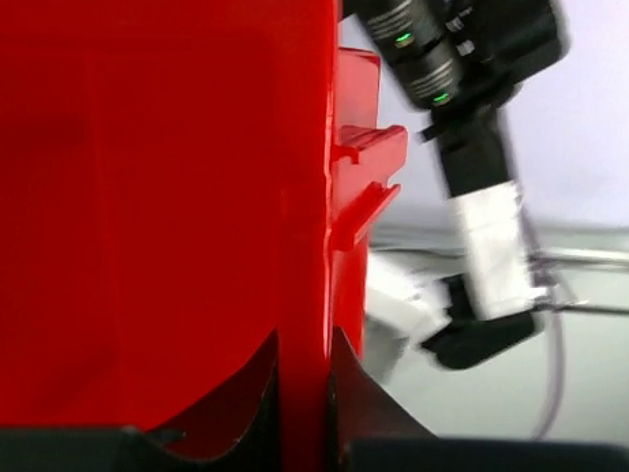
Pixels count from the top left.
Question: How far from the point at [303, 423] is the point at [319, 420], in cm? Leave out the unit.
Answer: 0.3

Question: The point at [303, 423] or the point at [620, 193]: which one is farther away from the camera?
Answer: point at [620, 193]

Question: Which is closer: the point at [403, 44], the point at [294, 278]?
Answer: point at [294, 278]

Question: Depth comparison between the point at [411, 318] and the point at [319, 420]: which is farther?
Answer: point at [411, 318]

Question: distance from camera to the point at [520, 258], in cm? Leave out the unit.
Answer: 51.5

